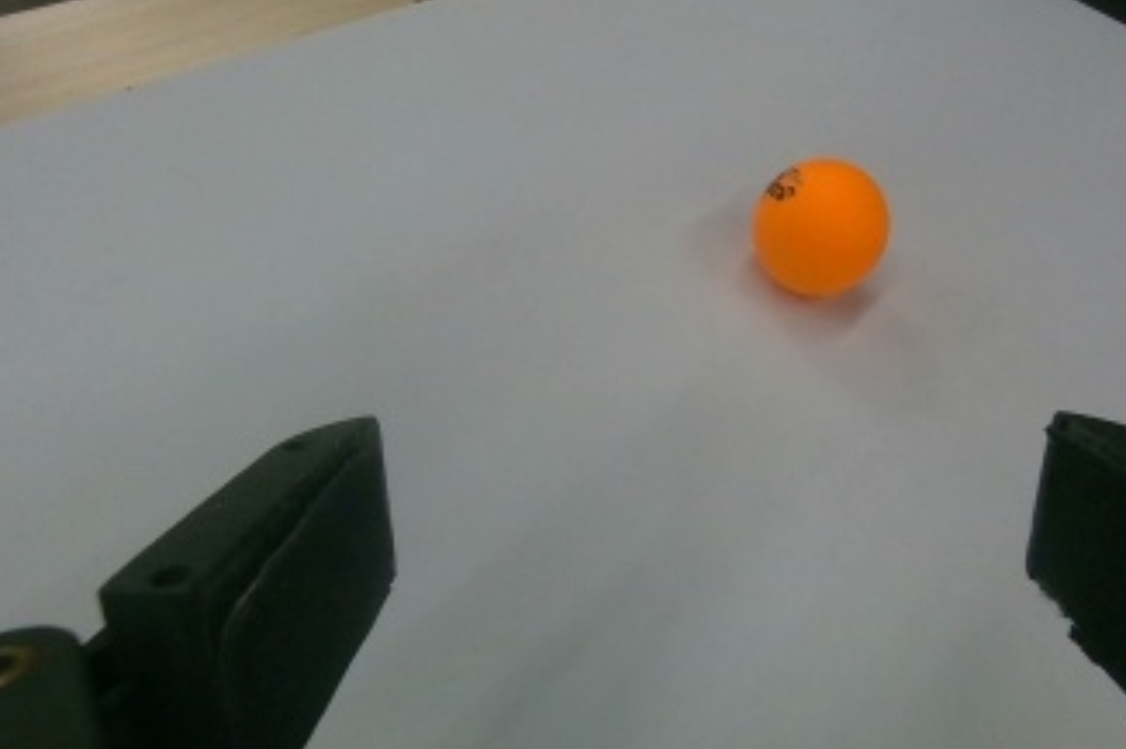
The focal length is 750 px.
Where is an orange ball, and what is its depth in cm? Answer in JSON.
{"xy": [820, 222], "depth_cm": 20.9}
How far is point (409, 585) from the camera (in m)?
0.169
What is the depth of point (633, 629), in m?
0.170
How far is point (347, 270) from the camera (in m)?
0.219
